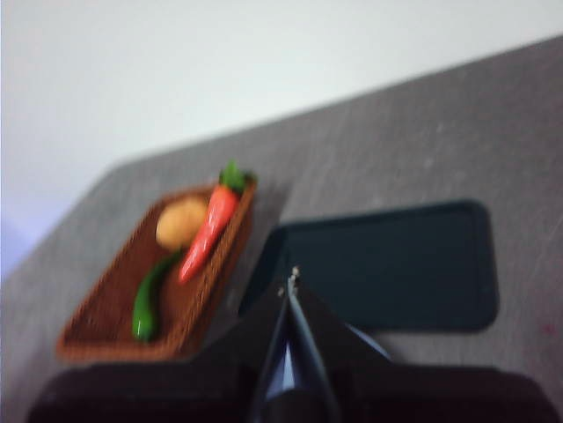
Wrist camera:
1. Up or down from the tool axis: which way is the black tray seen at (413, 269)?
Down.
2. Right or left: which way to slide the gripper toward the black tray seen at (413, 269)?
Right.
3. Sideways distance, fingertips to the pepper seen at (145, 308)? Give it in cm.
17.7 centimeters left.
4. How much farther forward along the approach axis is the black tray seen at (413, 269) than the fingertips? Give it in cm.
24.5 centimeters.
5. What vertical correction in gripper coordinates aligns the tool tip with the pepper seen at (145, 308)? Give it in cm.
21.9 centimeters down.
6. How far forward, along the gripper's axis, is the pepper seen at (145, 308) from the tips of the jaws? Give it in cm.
31.1 centimeters.
